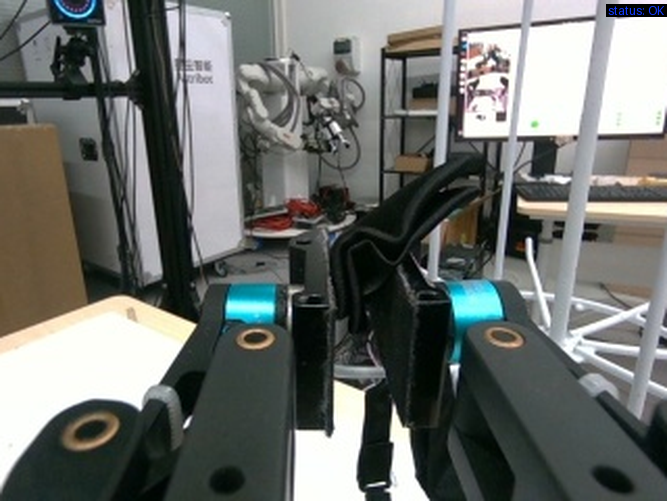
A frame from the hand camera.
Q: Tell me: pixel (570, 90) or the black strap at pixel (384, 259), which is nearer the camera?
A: black strap at pixel (384, 259)
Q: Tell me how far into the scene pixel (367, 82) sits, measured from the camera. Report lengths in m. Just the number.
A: 3.45
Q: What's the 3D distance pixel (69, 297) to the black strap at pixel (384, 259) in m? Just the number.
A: 2.19
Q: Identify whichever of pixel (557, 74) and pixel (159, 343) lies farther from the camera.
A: pixel (557, 74)
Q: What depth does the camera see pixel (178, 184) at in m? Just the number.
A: 1.41
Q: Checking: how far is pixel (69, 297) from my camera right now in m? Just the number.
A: 1.93
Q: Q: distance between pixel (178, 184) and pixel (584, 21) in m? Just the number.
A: 1.32
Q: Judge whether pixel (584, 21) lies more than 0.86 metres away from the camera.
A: yes
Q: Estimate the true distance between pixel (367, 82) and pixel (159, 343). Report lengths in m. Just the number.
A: 3.23
